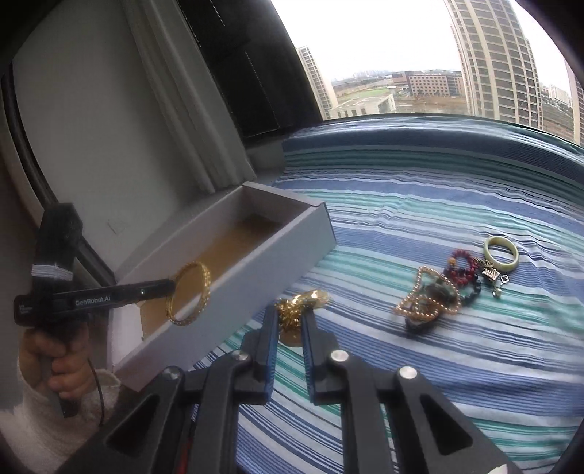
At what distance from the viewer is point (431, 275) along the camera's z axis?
310 mm

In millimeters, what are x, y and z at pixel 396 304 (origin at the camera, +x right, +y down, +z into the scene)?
(163, 80, 304)

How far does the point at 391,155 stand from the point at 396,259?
38.4 centimetres

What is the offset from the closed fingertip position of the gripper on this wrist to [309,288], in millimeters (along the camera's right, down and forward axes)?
(36, 29, 257)

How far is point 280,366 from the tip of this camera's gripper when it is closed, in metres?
0.214

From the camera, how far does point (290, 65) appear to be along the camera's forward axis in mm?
637

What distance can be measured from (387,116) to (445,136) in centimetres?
25.2

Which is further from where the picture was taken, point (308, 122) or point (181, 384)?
point (308, 122)

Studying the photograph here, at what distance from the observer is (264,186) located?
531 mm

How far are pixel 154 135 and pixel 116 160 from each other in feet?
0.744

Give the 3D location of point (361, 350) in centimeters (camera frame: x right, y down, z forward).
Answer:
(9.9, 13.5, 27.4)

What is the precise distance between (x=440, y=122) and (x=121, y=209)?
1295 mm

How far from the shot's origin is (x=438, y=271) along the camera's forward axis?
0.310 metres

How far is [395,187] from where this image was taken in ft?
1.707

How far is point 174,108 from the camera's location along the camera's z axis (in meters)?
0.731

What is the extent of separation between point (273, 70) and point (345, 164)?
509mm

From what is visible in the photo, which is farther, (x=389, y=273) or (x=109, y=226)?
(x=109, y=226)

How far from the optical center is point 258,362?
0.278 ft

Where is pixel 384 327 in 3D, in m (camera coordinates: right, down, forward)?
(0.135, 0.108, 0.285)

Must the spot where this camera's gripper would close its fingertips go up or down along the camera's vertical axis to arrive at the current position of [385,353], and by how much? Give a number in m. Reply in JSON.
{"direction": "down", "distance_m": 0.099}

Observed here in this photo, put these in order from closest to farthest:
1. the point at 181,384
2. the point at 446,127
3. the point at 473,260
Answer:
the point at 181,384 → the point at 473,260 → the point at 446,127

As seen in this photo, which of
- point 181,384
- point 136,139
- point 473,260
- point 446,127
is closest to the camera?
point 181,384

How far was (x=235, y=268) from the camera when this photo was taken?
33.4 centimetres

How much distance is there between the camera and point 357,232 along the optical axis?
44.8 cm

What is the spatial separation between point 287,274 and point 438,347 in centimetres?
27.3

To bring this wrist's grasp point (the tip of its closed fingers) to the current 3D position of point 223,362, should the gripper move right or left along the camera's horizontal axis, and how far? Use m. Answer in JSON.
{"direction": "left", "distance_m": 0.028}
